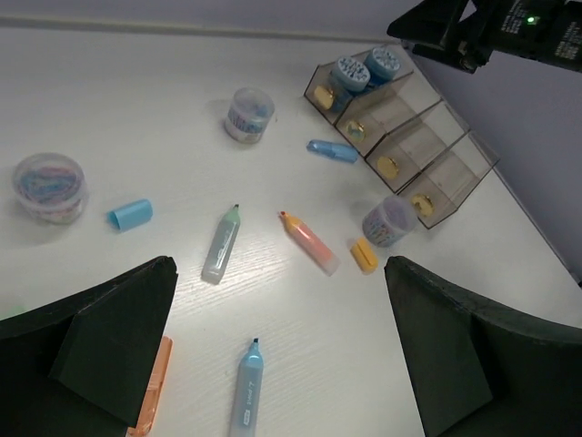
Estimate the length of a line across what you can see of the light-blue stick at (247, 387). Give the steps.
True size ≈ 2.4 cm
Edge pixels: (236, 386), (260, 389)
Size in pixels = √((260 − 236)² + (389 − 386)²) = 24 px
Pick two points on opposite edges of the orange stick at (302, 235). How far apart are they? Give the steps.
True size ≈ 10.4 cm
Edge pixels: (280, 212), (336, 270)
Size in pixels = √((336 − 280)² + (270 − 212)²) = 81 px
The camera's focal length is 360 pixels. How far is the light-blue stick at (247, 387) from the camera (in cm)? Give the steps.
Depth = focal length × true size / size in pixels = 360 × 2.4 / 24 = 36.0 cm
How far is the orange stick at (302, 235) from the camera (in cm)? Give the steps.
Depth = focal length × true size / size in pixels = 360 × 10.4 / 81 = 46.2 cm
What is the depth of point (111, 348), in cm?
10.0
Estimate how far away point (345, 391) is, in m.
0.392
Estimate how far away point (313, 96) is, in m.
0.602
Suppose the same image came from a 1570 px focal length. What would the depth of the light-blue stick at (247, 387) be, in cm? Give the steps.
Depth = focal length × true size / size in pixels = 1570 × 2.4 / 24 = 157.0 cm
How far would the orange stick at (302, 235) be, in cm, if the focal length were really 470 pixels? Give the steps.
Depth = focal length × true size / size in pixels = 470 × 10.4 / 81 = 60.3 cm
